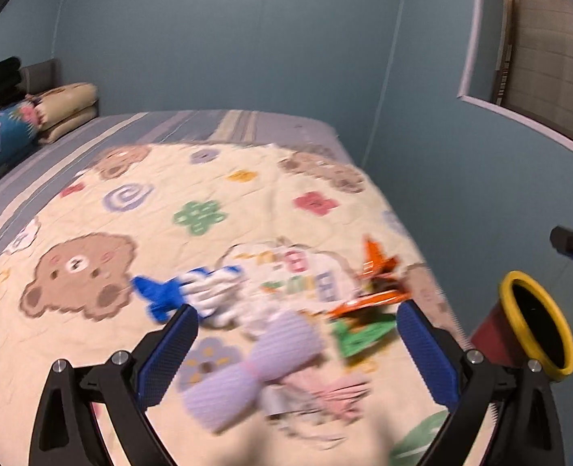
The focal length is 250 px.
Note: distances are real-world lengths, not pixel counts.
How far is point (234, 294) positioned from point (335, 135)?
119.9 cm

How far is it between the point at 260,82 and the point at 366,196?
1262mm

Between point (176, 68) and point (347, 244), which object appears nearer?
point (347, 244)

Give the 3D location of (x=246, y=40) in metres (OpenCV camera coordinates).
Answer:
(-0.267, -1.207, 1.204)

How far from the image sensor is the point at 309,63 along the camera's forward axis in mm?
1302

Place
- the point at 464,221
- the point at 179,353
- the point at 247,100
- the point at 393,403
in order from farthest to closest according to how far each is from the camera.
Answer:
the point at 247,100 > the point at 464,221 > the point at 393,403 > the point at 179,353

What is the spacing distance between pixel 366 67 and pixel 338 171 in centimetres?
119.5

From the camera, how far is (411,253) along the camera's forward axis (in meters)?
0.412

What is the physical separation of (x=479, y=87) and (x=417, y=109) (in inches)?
15.35

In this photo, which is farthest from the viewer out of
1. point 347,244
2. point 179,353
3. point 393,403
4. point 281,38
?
point 281,38

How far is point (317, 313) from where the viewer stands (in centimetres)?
30.2

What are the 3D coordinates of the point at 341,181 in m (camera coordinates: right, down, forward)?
(0.133, -0.123, 0.582)

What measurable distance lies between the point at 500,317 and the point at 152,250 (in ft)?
2.014

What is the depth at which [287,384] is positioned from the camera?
0.199 meters

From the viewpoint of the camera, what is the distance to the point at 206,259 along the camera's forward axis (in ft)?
1.158

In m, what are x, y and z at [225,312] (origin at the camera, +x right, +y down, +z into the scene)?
(-0.070, 0.090, 0.268)

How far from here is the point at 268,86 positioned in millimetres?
1398

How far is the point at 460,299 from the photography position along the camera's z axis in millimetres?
673

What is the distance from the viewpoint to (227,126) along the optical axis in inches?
43.31

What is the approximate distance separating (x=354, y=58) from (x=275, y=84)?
544 millimetres

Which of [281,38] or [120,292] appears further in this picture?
[281,38]

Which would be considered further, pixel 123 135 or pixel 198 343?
pixel 123 135

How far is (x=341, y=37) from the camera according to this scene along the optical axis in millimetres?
1183
